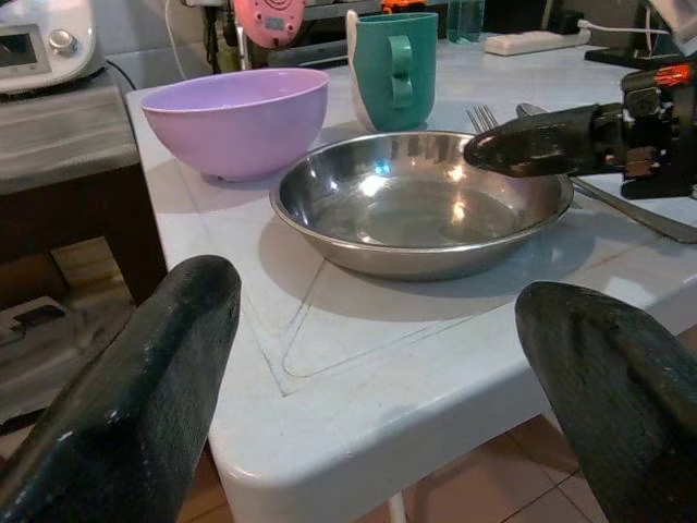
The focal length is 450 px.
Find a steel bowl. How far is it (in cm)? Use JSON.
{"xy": [393, 206], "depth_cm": 27.8}
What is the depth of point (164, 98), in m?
0.352
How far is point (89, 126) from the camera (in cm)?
52.4
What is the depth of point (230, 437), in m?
0.150
